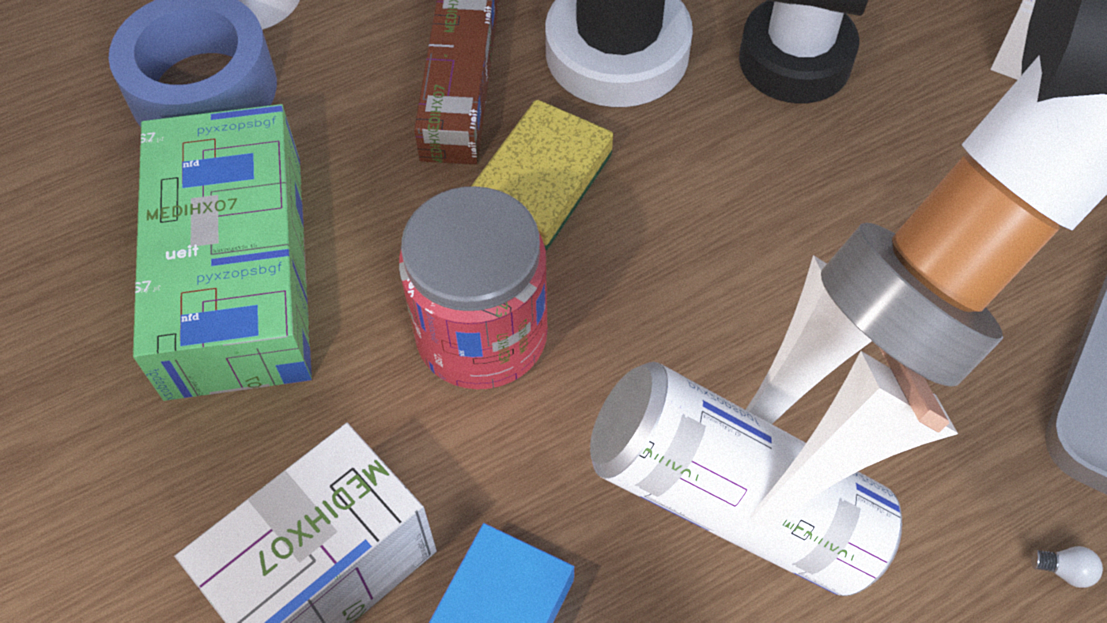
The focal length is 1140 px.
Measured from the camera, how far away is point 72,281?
2.594 feet

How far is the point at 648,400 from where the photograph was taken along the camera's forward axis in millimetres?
453

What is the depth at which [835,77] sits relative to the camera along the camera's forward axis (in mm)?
847

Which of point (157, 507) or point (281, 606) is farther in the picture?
point (157, 507)

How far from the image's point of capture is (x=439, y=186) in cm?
83.0

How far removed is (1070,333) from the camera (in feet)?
2.512

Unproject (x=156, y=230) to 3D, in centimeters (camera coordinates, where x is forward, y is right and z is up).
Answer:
(73.6, -25.7, 5.2)

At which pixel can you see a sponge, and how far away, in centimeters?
(549, 164), 80.7 centimeters

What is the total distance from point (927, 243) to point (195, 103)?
567 millimetres

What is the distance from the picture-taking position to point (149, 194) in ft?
2.462

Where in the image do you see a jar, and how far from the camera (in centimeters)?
[475,286], 65.3 centimeters

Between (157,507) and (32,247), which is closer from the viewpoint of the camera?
(157,507)

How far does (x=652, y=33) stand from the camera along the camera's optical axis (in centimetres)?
84.3

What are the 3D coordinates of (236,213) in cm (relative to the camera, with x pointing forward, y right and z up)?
(74.2, -20.7, 6.4)

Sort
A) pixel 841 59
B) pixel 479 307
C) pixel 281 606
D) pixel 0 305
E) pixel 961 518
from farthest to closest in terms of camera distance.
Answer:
pixel 841 59
pixel 0 305
pixel 961 518
pixel 479 307
pixel 281 606

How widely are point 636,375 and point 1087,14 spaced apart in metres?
0.214

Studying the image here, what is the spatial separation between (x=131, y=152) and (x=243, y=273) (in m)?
0.199

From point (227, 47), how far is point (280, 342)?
30.4 centimetres

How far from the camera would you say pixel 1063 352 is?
75.8cm
